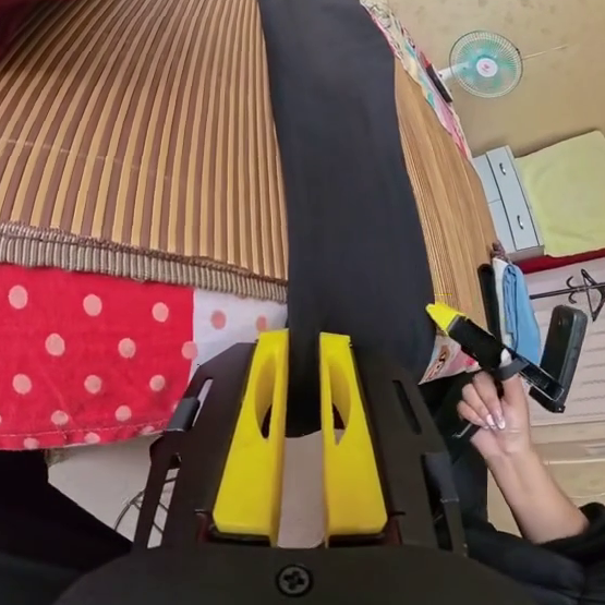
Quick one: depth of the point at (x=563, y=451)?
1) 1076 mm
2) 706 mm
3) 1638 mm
3)
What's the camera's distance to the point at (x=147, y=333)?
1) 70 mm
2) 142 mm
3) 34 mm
2)
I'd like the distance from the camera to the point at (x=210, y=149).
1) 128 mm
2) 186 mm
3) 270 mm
2)
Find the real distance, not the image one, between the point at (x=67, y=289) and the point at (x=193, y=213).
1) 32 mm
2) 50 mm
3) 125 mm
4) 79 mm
4)
